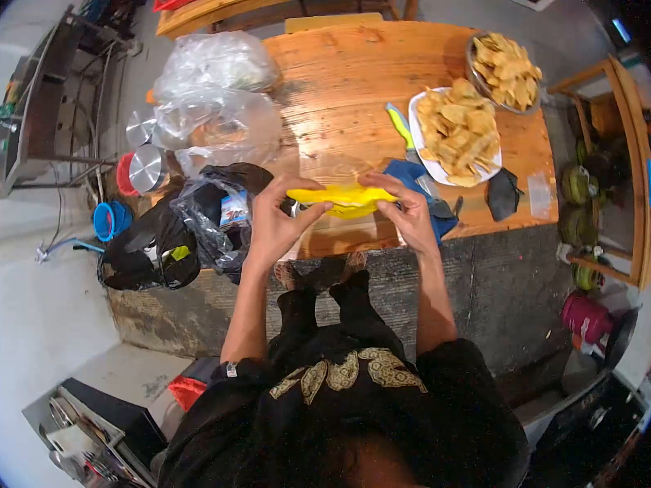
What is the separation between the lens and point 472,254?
125.3 centimetres

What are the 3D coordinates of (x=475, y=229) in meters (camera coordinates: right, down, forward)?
(0.357, -0.034, 0.517)

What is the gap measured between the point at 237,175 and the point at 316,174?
0.216 metres

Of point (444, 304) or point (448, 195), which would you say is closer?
point (444, 304)

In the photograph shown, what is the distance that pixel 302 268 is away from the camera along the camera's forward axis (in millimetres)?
1283

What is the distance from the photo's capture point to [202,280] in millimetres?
1343

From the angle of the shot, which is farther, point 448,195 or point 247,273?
point 448,195

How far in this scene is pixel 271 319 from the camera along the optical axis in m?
1.462

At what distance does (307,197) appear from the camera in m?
0.300

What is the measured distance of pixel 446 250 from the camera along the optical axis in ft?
4.141

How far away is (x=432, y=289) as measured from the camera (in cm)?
36.2

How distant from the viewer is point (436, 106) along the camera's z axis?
1.439 ft

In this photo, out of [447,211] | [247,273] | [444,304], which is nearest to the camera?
[247,273]

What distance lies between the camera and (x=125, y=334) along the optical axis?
1479 mm

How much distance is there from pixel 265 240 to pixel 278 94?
41.1 centimetres

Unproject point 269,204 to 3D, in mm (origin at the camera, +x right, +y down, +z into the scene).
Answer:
(-67, -48, 290)

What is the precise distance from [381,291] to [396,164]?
932 mm

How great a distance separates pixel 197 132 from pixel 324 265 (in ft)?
3.015

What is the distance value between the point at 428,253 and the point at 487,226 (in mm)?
299

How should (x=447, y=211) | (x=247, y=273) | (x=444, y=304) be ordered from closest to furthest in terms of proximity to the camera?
(x=247, y=273) → (x=444, y=304) → (x=447, y=211)

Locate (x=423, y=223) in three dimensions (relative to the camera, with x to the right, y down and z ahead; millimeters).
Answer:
(142, -30, 340)

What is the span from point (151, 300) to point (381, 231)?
5.583ft
